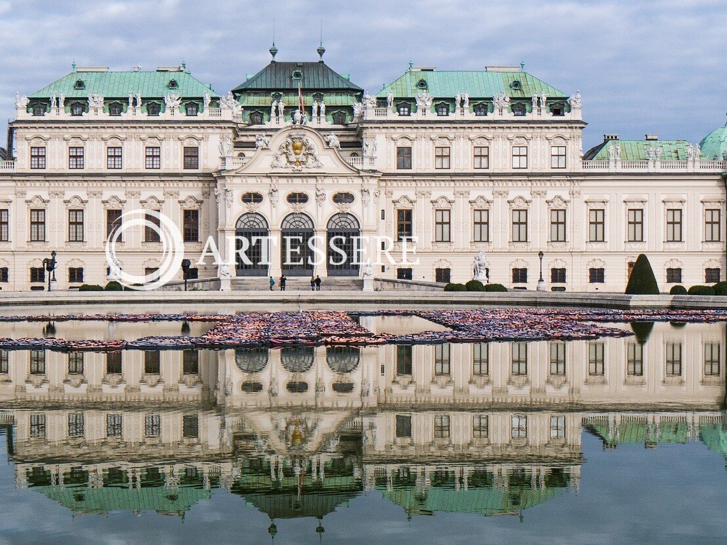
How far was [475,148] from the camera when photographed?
7180 centimetres

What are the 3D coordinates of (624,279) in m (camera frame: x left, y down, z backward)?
(-18.98, 0.45, -73.23)

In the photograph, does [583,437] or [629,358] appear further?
[629,358]

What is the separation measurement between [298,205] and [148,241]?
11544 mm

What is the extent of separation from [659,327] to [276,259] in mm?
33904

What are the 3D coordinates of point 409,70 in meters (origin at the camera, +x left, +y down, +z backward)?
(-3.42, -15.29, -73.48)

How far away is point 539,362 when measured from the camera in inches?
1018

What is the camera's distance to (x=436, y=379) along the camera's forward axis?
22310 mm

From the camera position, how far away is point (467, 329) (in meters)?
34.0

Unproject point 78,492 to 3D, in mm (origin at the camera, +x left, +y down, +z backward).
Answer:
(3692, 2863, -12292)

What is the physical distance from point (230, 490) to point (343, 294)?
40.6 meters

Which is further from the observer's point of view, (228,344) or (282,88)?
(282,88)

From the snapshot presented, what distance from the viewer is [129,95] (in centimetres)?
7046

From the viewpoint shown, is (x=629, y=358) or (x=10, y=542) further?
(x=629, y=358)

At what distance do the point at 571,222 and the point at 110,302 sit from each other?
119 feet

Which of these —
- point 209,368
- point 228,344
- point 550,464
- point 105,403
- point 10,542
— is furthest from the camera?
point 228,344

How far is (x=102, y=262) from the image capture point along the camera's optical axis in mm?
69262

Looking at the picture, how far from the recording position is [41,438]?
1528 centimetres

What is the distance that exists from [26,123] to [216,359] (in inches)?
1937

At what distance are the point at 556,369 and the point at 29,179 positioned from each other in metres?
54.2

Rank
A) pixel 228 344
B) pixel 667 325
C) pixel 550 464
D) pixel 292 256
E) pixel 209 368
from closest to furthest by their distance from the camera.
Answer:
pixel 550 464 → pixel 209 368 → pixel 228 344 → pixel 667 325 → pixel 292 256

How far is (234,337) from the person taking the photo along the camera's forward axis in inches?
1194

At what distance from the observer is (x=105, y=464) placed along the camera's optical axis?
44.9 ft
